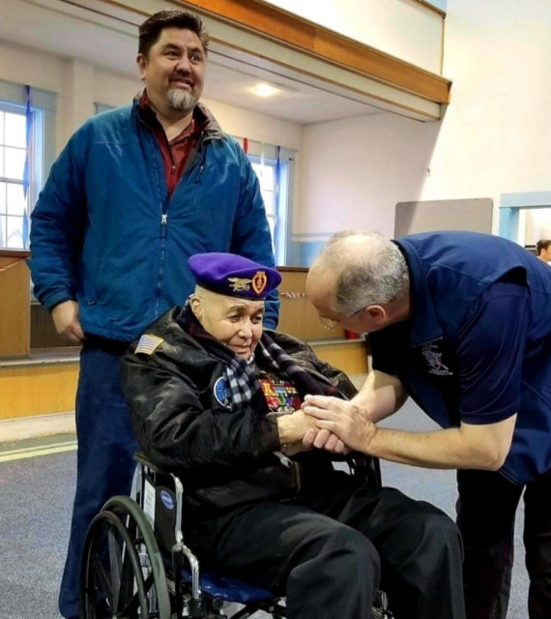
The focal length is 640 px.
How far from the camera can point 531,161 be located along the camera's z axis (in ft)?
18.6

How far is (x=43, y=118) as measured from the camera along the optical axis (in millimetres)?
5828

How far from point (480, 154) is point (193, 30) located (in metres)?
4.93

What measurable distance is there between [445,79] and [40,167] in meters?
3.87

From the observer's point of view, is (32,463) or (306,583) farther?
(32,463)

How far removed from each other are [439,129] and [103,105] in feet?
10.7

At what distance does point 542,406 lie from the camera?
1310 millimetres

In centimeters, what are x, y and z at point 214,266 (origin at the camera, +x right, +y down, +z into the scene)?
(-13, -9, 139)

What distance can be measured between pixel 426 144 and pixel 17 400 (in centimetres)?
464

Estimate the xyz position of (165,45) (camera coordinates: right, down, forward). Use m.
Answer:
(-0.27, -0.65, 1.58)

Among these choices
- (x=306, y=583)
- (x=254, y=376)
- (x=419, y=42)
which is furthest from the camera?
(x=419, y=42)

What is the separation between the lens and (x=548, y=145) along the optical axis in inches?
219

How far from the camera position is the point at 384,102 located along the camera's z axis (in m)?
5.64

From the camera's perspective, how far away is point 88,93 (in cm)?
593

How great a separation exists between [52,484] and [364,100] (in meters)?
4.18

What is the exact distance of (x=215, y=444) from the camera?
48.3 inches

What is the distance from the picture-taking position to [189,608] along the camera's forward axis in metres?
1.16

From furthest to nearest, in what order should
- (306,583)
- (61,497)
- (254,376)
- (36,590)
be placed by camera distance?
(61,497) > (36,590) > (254,376) > (306,583)

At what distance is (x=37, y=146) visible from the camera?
19.2 ft

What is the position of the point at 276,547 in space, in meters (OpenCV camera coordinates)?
(0.00, 0.44, 1.18)

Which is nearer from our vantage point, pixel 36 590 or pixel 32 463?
pixel 36 590

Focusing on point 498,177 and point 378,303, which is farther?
point 498,177

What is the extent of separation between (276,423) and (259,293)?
0.30m
